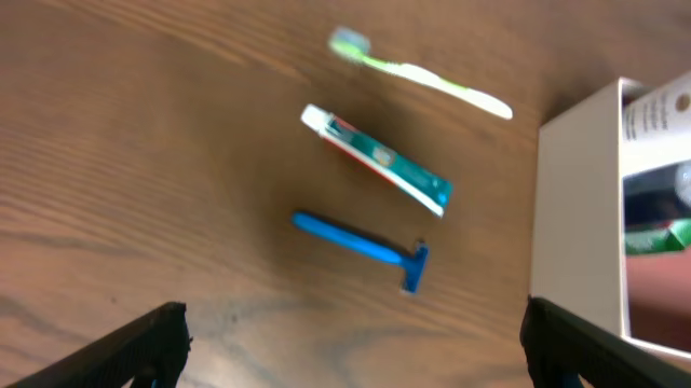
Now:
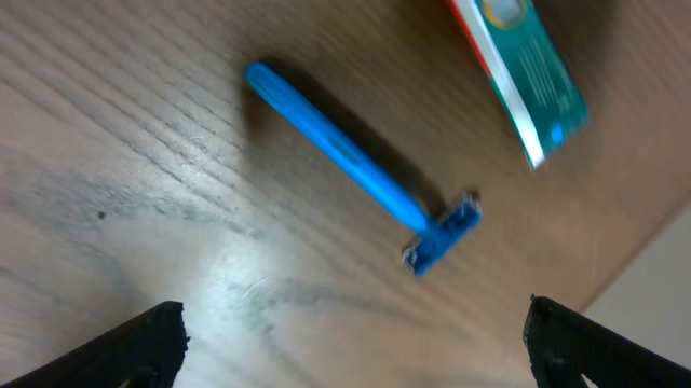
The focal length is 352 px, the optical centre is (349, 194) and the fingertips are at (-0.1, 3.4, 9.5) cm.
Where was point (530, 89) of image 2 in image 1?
[418, 184]
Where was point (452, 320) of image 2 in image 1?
[455, 325]
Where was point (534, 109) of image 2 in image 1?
[425, 191]
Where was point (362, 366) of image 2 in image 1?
[415, 384]
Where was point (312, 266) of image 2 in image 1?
[355, 315]
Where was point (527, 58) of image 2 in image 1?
[407, 172]
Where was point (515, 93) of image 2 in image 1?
[412, 187]
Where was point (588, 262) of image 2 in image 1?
[508, 258]
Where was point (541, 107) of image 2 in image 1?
[427, 189]
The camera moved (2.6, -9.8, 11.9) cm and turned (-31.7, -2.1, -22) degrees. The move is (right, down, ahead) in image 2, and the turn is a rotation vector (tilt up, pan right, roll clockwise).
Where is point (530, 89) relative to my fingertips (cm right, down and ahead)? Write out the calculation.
Match in image 1: (418, 184)
Lens distortion: small
Without the rotation = (418, 184) rotated by (31.7, 2.1, 22) degrees = (485, 5)
Shift in y = 5 - 89 = -84 px
Pixels from centre = 5 - 194 = -189 px
Depth = (focal length * move down - pixels from centre * move ahead) / shift = (352 * (-9.8) - (-189) * 11.9) / (-84) = (-3449.6 - (-2249.1)) / (-84) = -1200.5 / (-84) = 14.3 cm
Right of the camera = (x - centre x) * depth / focal length = (530 - 349) * 14.3 / 352 = 7.4 cm
Down from the camera = (y - centre y) * depth / focal length = (89 - 194) * 14.3 / 352 = -4.3 cm
Offset = (right, down, depth) - fingertips = (7.4, -4.3, 14.3) - (-0.1, 3.4, 9.5) = (7.5, -7.7, 4.8) cm
Would the fingertips close on that exact spot? no
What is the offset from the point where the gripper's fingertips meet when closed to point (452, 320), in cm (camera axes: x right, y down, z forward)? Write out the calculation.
Match in image 1: (455, 325)
Lens distortion: small
Without the rotation = (455, 325) rotated by (31.7, 2.1, 22) degrees = (444, 159)
Shift in y = 159 - 320 = -161 px
Pixels from centre = 159 - 194 = -35 px
Depth = (focal length * move down - pixels from centre * move ahead) / shift = (352 * (-9.8) - (-35) * 11.9) / (-161) = (-3449.6 - (-416.5)) / (-161) = -3033.1 / (-161) = 18.8 cm
Right of the camera = (x - centre x) * depth / focal length = (452 - 349) * 18.8 / 352 = 5.5 cm
Down from the camera = (y - centre y) * depth / focal length = (320 - 194) * 18.8 / 352 = 6.7 cm
Offset = (right, down, depth) - fingertips = (5.5, 6.7, 18.8) - (-0.1, 3.4, 9.5) = (5.6, 3.3, 9.3) cm
Would the fingertips close on that exact spot? no
